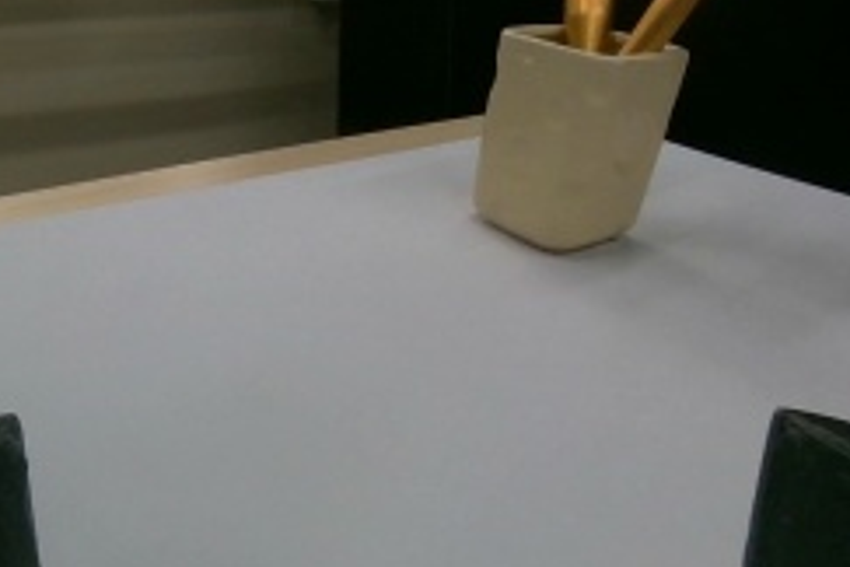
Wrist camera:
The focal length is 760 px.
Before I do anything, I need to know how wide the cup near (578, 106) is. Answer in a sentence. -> I'd say 0.097 m.
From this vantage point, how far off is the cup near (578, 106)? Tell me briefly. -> Around 0.390 m.
